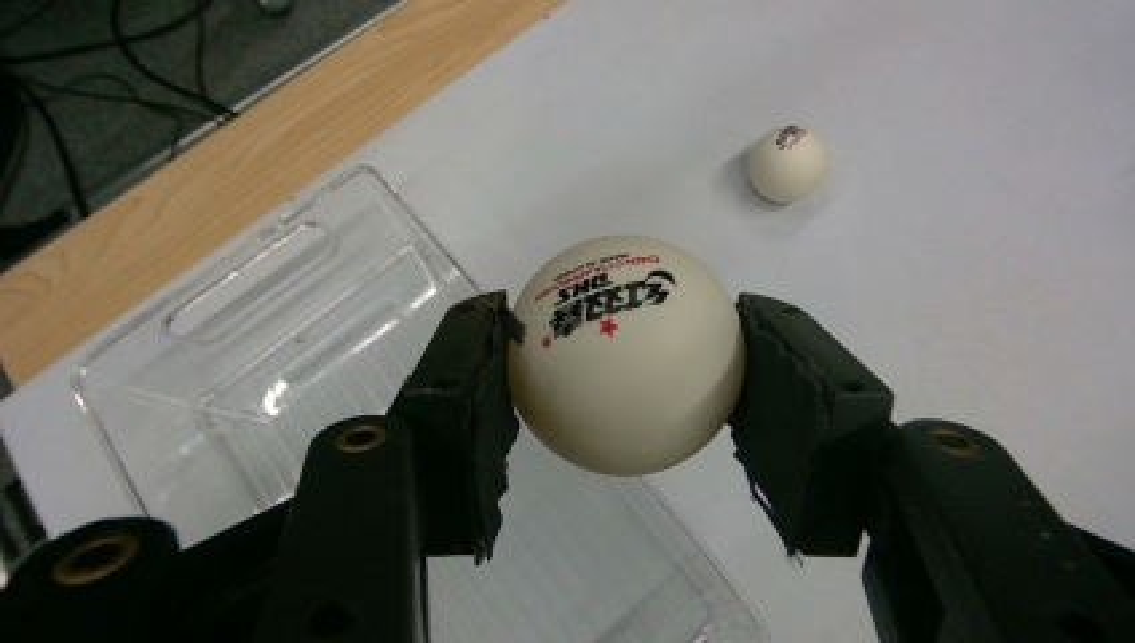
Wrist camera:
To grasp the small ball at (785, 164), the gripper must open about 0.041 m.
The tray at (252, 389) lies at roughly 0.310 m from the camera.
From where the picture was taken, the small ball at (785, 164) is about 0.294 m away.
